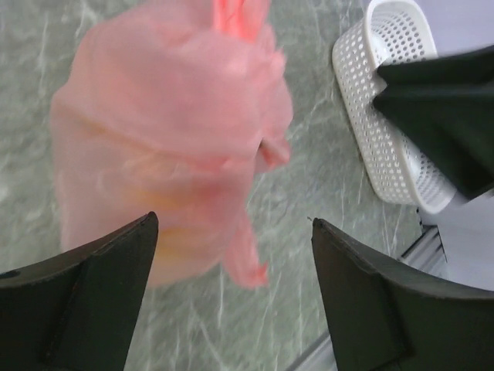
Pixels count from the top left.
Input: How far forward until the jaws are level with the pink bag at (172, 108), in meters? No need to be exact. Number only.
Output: 0.06
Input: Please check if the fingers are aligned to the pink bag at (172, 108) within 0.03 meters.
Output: nope
